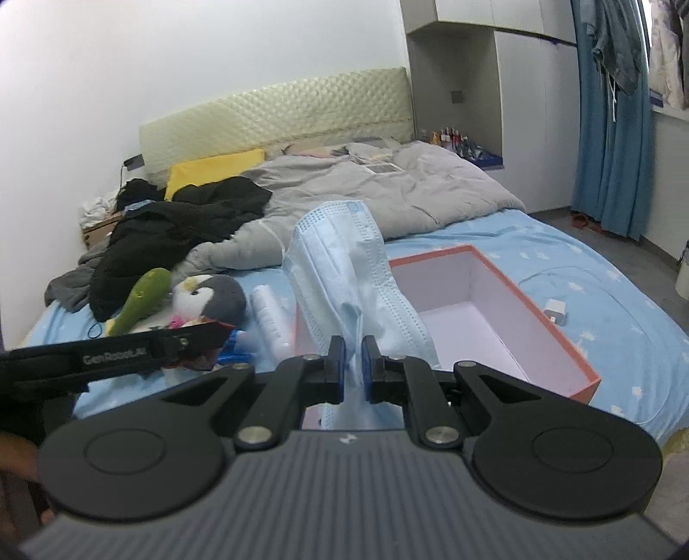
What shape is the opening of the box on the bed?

The box's opening is rectangular.

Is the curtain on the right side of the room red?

No, it's blue.

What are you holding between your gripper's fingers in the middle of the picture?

A disposable face mask.

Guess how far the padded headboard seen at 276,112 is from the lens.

176 cm

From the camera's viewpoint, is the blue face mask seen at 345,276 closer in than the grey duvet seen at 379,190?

yep

